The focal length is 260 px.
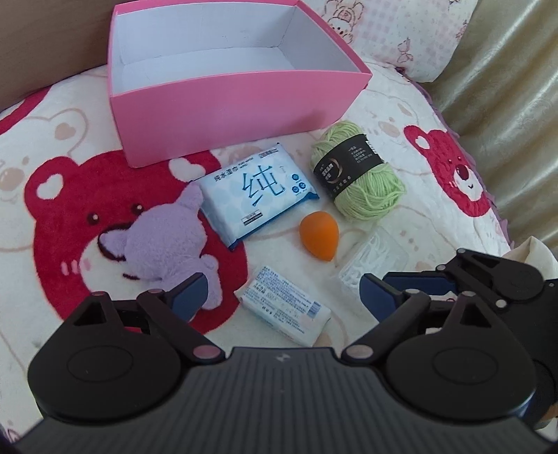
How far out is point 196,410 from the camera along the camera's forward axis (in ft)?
0.131

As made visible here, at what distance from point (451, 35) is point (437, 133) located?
1.106ft

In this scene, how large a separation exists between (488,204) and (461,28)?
498 millimetres

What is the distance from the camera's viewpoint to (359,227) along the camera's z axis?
1.012ft

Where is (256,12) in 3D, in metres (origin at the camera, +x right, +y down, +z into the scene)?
(-0.039, -0.314, 0.314)

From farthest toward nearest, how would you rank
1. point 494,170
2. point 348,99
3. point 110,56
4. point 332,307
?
point 494,170, point 348,99, point 332,307, point 110,56

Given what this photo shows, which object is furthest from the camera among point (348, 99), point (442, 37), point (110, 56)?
point (442, 37)

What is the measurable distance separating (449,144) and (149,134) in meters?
0.548

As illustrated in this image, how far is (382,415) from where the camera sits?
38mm

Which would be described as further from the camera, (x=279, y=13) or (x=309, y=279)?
(x=279, y=13)

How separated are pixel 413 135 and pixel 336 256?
0.305 m

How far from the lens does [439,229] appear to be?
348 mm

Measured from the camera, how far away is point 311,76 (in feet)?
0.771

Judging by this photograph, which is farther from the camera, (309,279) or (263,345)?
(309,279)

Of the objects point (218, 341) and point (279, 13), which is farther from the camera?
point (279, 13)

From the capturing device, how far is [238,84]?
20.7cm

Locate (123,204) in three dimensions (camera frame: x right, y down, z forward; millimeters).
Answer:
(-160, -10, 229)

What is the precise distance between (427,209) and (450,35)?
0.541 meters

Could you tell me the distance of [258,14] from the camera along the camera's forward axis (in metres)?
0.320

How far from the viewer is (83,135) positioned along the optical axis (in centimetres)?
23.9

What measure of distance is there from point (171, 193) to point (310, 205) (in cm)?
15.7

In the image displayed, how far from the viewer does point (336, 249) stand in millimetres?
287

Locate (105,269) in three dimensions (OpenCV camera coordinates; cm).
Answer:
(-16.4, 5.1, 19.9)
